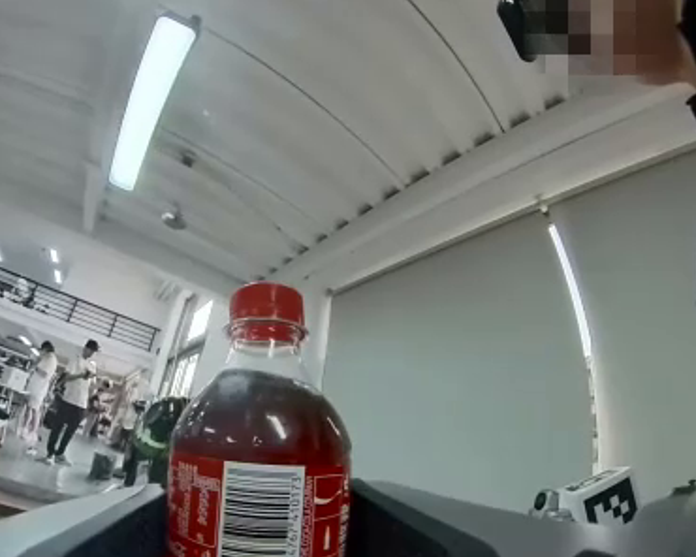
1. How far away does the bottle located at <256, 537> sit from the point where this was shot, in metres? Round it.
0.05
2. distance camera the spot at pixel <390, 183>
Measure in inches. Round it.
82
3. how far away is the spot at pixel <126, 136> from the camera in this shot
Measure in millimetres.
1252
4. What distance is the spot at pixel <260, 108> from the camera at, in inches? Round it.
62
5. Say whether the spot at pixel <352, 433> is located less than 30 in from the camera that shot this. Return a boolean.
False
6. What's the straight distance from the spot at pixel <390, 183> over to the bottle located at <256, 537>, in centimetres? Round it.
219
